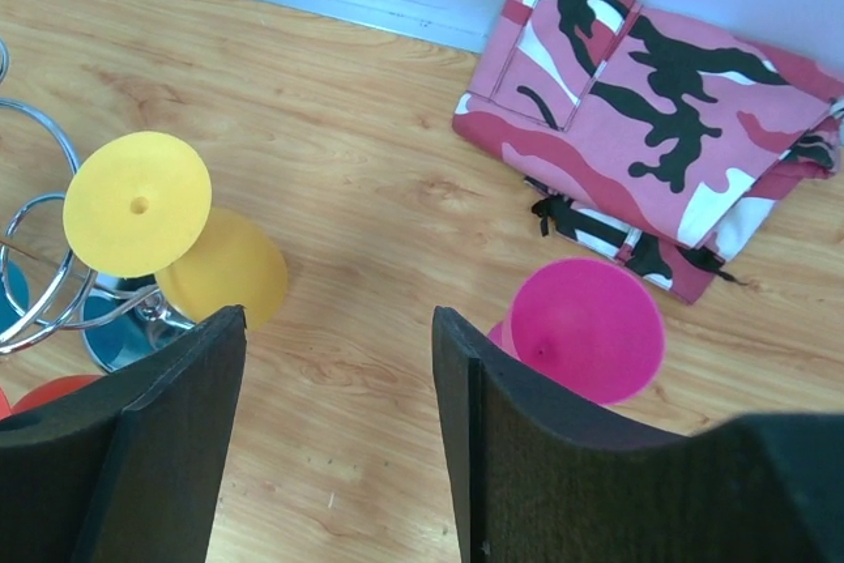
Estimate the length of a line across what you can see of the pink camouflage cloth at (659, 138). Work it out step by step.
Actual span ≈ 26.2 cm
Opposite edges: (483, 55), (784, 197)
Span in pixels = sqrt((784 - 483)^2 + (197 - 55)^2) = 333 px
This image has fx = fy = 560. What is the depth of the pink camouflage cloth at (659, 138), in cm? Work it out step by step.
Distance = focal length * actual span / span in pixels = 560 * 26.2 / 333 = 44.1 cm
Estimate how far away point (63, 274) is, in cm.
28.0
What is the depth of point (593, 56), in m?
0.46
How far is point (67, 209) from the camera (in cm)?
27.2
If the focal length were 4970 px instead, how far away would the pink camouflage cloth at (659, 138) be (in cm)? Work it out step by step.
Distance = focal length * actual span / span in pixels = 4970 * 26.2 / 333 = 391.0 cm
